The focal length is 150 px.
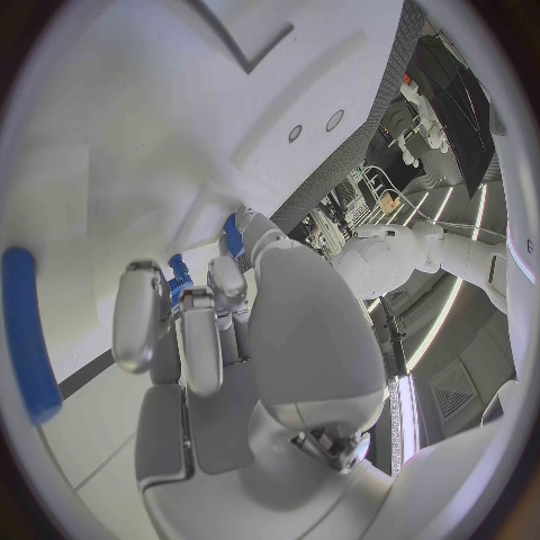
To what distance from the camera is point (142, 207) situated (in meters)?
0.061

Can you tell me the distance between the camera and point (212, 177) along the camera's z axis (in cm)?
8.4

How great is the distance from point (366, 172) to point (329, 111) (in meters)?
4.166

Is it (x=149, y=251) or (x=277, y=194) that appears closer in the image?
(x=149, y=251)

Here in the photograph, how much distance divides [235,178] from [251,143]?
2.6 cm

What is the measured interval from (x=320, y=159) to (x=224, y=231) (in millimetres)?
140

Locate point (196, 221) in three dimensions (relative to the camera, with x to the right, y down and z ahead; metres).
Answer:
(-0.052, -0.030, 0.107)

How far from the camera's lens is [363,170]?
9.289 ft

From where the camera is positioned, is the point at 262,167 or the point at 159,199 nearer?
the point at 159,199

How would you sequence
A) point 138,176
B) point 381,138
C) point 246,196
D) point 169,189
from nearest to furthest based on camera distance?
point 138,176
point 169,189
point 246,196
point 381,138

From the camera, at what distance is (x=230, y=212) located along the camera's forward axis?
0.128 m

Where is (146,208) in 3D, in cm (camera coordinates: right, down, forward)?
(-6.3, -2.6, 6.4)

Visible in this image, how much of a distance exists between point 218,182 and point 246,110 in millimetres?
42

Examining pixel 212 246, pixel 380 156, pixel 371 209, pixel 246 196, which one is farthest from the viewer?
pixel 371 209

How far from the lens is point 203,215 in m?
0.107

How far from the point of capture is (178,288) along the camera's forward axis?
0.152m

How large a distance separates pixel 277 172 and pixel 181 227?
0.293 feet

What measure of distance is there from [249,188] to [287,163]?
0.133ft

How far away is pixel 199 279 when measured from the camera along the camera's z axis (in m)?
0.230

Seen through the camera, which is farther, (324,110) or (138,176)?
(324,110)

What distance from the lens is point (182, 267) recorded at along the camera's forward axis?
0.126 m

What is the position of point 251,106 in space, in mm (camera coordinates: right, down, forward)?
(-7, -67, 60)

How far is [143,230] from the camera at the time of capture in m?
0.072
